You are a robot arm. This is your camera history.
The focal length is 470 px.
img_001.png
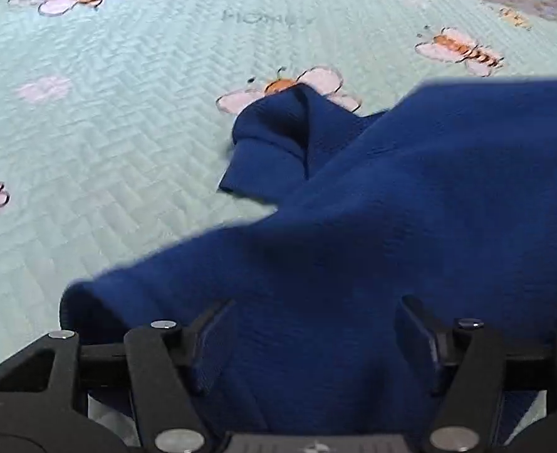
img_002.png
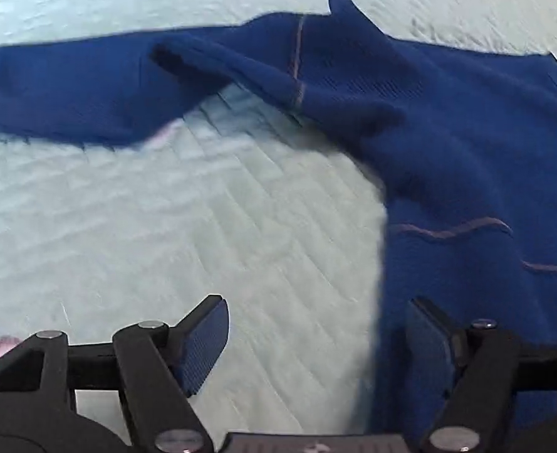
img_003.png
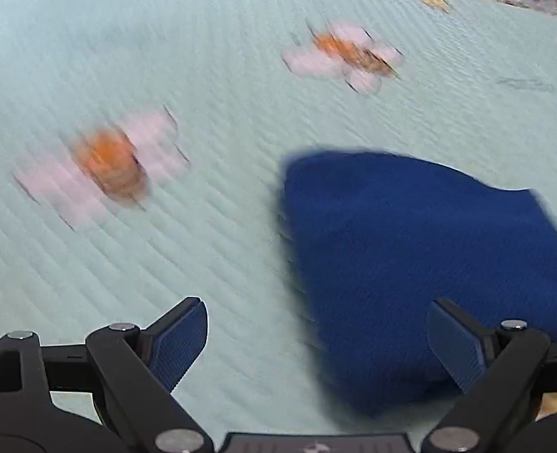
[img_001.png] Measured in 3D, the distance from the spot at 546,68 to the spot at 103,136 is 65 cm.
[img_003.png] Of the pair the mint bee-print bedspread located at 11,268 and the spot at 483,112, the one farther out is the spot at 483,112.
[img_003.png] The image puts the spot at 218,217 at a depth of 34 cm.
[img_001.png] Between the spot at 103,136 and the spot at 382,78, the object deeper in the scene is the spot at 382,78.
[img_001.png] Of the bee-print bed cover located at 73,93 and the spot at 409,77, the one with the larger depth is the spot at 409,77.
